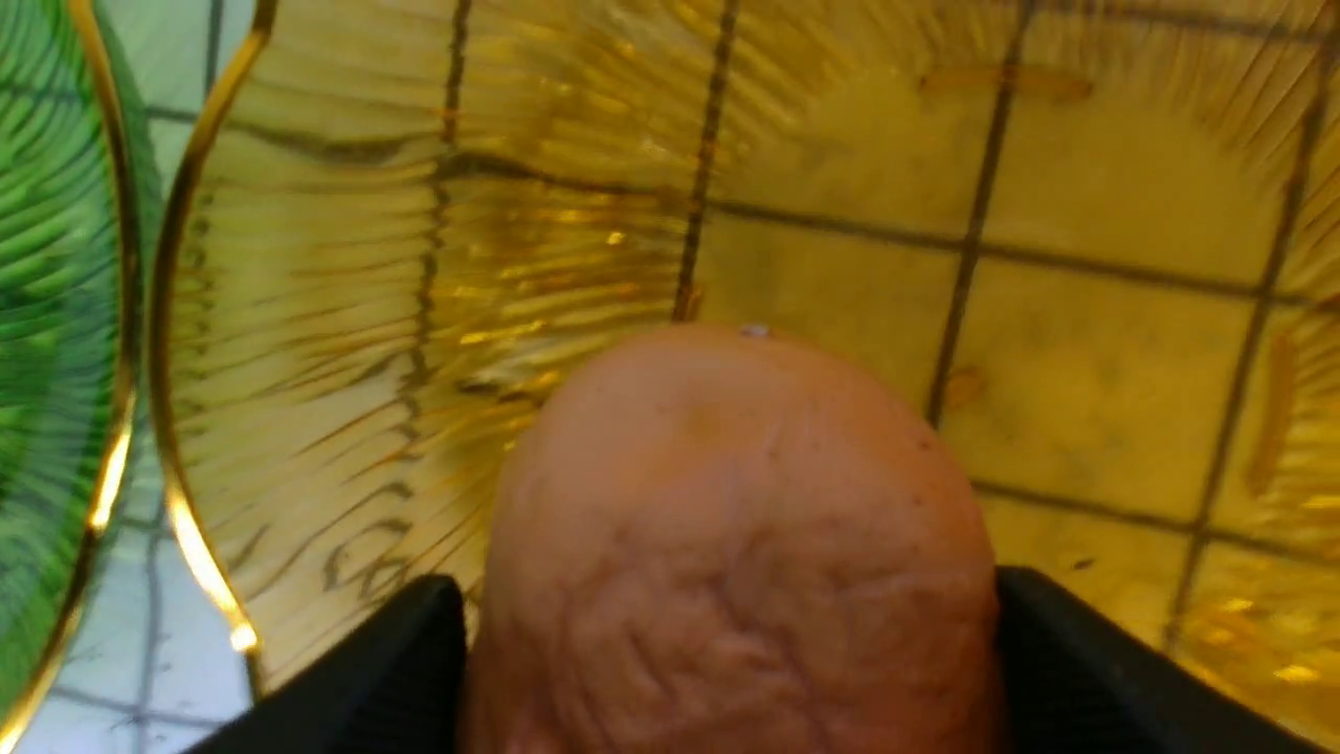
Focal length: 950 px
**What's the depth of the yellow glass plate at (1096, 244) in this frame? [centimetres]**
16.6cm.

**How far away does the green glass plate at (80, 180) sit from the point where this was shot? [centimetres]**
18.3cm.

